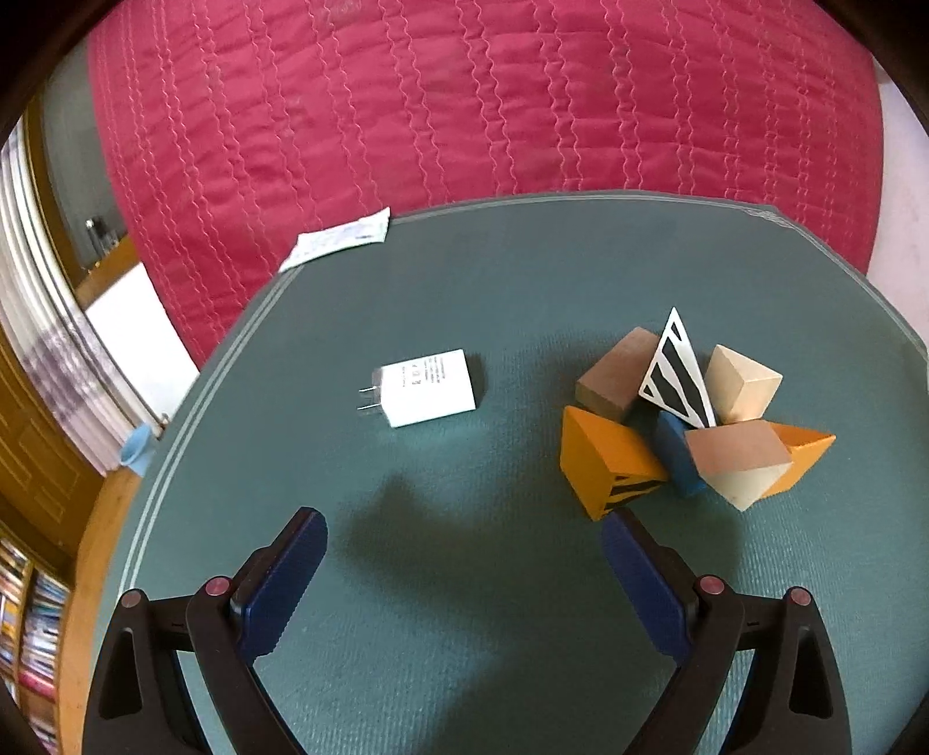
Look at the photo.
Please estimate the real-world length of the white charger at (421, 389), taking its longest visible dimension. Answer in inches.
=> 2.0 in
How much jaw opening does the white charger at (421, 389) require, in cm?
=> 3.1 cm
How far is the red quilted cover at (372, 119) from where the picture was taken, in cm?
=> 37.0 cm
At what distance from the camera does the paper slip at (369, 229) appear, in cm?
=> 41.1 cm
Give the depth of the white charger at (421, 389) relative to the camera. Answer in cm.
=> 16.7 cm
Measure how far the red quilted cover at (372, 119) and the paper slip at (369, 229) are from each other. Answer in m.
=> 0.180 m
